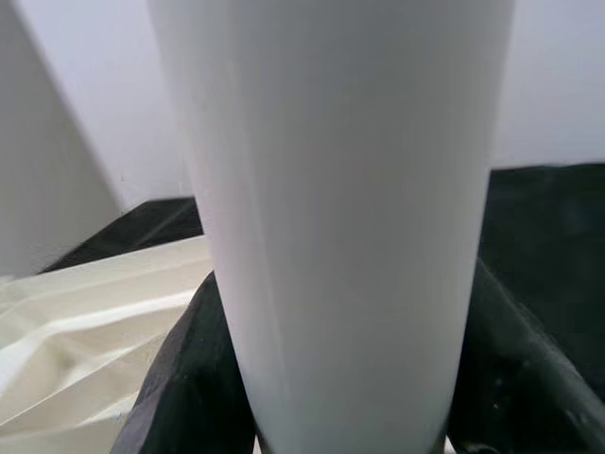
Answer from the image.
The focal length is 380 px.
Based on this photo, what's the distance between point (488, 316) and point (201, 311) in centimeters? -> Around 4.7 centimeters.
Depth estimate for point (193, 390), please. (Unit: centimeters) -> Roughly 5.5 centimeters.
Find out if point (241, 63) is farther than 2 centimeters from the camera
Reply YES or NO. -> YES
Give me the depth of point (201, 311). (Unit: centimeters) -> About 6.5 centimeters.
